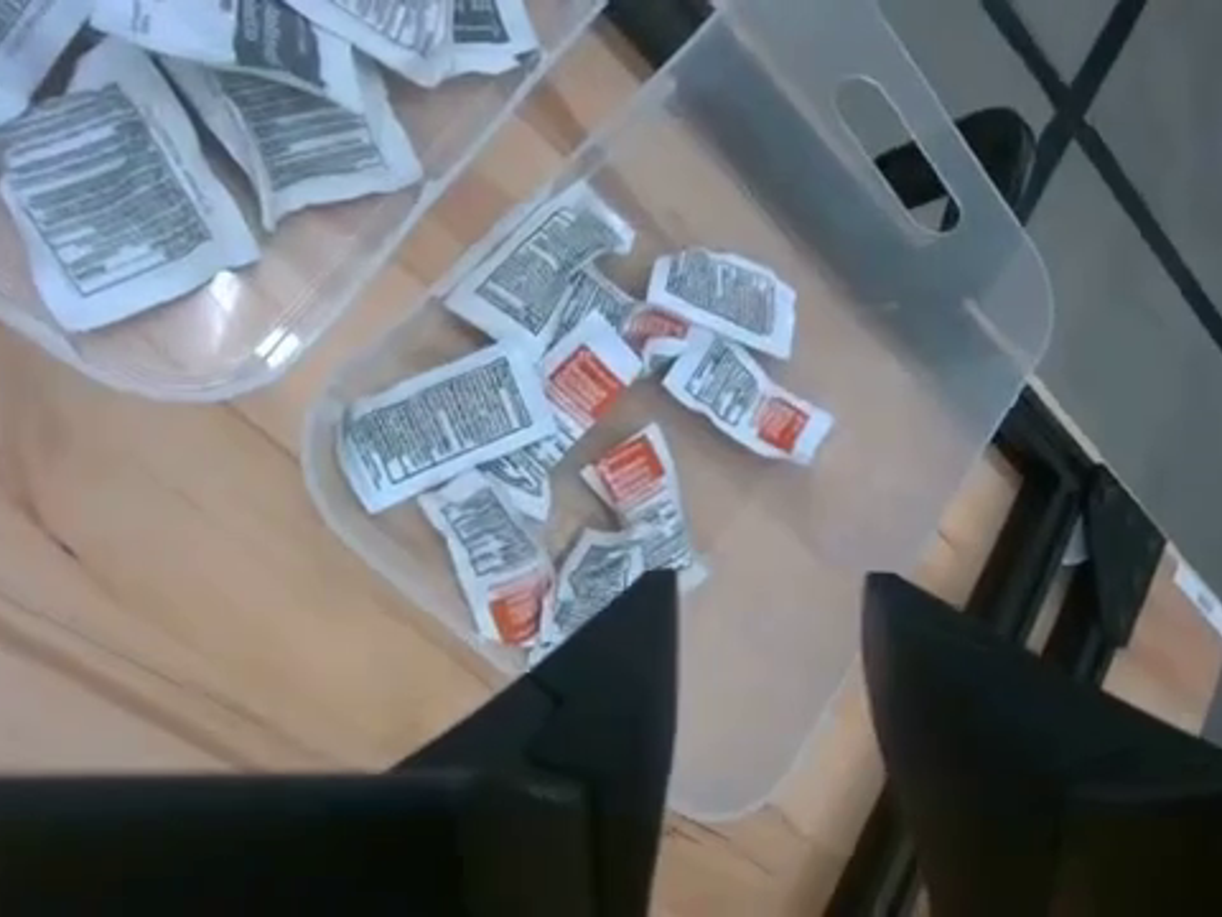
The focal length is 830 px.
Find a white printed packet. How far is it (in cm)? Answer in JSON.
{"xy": [128, 225], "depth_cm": 19.6}
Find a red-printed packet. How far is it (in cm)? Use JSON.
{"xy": [719, 383], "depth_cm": 27.8}
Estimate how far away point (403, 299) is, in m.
0.236
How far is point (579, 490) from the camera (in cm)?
25.3
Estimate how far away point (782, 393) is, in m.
0.292
